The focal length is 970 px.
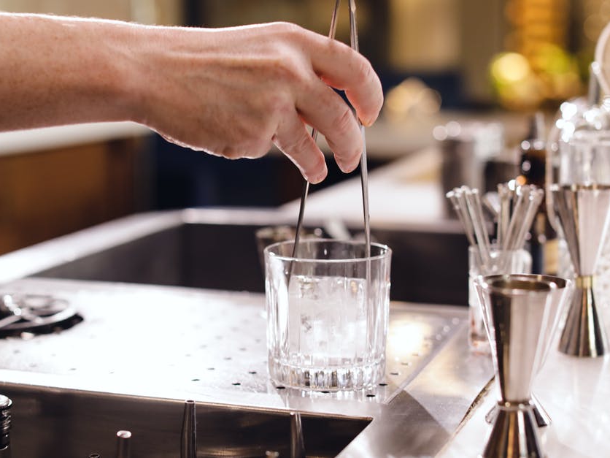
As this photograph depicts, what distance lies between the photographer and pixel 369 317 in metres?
0.89

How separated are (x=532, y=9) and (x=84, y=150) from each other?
5375 millimetres

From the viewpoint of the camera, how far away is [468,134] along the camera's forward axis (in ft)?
8.15

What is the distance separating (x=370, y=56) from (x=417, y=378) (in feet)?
24.1

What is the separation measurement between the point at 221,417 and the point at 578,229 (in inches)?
16.9

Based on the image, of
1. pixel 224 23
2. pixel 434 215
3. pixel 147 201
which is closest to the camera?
pixel 434 215

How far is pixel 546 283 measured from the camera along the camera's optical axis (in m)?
0.71

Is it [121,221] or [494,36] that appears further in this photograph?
[494,36]

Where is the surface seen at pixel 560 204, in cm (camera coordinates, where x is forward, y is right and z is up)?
(102, 26, 2)

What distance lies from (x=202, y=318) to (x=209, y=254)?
76cm

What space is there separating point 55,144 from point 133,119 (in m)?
4.07

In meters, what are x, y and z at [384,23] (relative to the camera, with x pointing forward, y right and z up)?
(8.11, 0.66, 1.70)

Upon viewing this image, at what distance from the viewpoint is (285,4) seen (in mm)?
7821

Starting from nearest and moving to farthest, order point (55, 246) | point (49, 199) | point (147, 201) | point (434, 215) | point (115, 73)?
point (115, 73) → point (55, 246) → point (434, 215) → point (49, 199) → point (147, 201)

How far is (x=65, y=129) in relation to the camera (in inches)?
192

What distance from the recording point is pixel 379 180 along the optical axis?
2.91m

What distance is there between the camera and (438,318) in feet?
4.01

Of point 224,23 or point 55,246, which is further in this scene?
point 224,23

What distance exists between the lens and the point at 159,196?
6206 mm

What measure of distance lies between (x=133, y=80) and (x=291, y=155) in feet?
0.54

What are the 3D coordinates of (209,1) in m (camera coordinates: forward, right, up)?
(7.70, -0.76, 1.81)

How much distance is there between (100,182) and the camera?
17.5 feet

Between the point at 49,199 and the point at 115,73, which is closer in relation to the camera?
the point at 115,73
